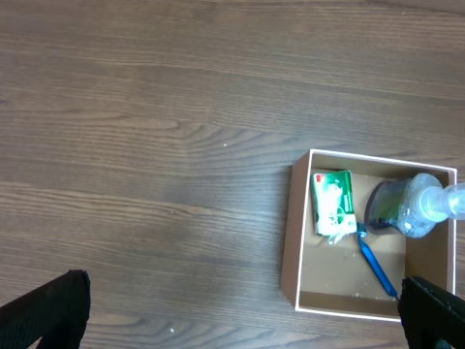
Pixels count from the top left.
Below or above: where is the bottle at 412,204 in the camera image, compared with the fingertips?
The bottle at 412,204 appears above the fingertips in the camera image.
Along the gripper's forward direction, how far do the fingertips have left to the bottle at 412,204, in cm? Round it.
24 cm.
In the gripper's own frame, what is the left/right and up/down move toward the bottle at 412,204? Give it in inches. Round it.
It's 7 in to the right and 5 in down in the gripper's frame.
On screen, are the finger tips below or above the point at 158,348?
The finger tips appear above the point at 158,348 in the image.
